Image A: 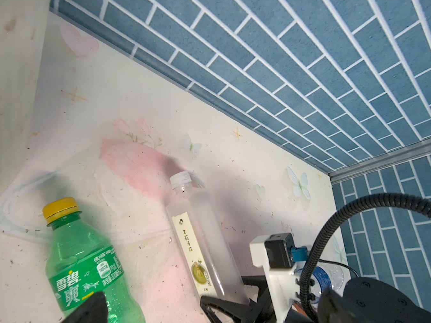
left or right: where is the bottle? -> left
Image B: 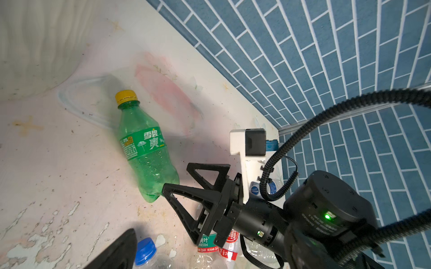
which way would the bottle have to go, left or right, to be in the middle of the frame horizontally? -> right
